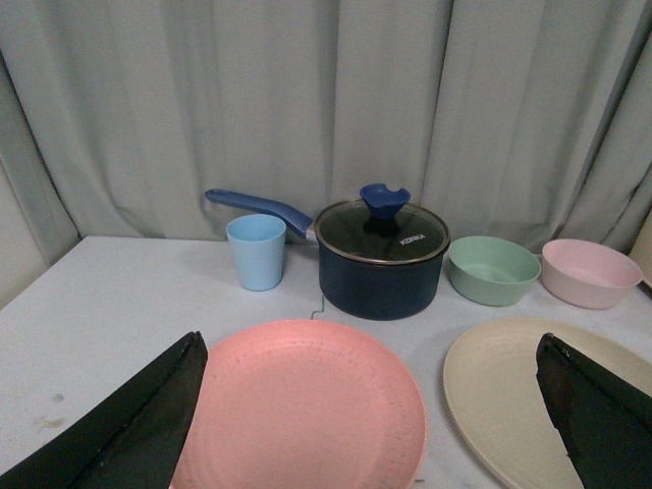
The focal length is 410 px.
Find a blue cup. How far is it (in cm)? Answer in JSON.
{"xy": [252, 245], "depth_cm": 50.2}
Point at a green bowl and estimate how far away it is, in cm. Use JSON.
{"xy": [494, 270], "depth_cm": 60.2}
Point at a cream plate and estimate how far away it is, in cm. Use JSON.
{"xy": [490, 350], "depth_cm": 44.8}
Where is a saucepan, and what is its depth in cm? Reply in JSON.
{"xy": [368, 264], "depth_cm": 46.1}
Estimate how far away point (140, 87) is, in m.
0.500
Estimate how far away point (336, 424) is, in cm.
37.2
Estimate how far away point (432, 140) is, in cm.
53.8
